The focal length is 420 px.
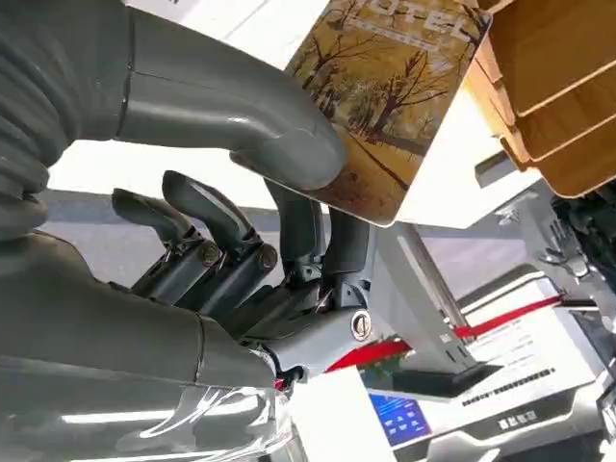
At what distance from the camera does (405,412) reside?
27.005 ft

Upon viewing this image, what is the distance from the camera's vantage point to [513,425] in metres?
6.93

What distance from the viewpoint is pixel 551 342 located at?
6.73m

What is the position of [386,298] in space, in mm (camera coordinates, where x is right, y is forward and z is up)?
(297, 1552, -256)

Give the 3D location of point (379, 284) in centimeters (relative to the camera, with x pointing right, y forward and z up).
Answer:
(27.5, 157.3, -20.4)

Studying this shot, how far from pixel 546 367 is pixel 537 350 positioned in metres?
0.29

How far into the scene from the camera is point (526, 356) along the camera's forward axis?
6937 mm

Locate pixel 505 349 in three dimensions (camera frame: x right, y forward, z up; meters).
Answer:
(3.526, 7.158, -2.118)

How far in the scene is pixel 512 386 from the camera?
7.02 m

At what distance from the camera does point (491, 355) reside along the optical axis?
7.30 m

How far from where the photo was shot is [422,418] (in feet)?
26.32

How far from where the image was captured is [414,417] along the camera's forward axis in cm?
812.8

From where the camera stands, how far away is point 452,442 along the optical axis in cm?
755.3
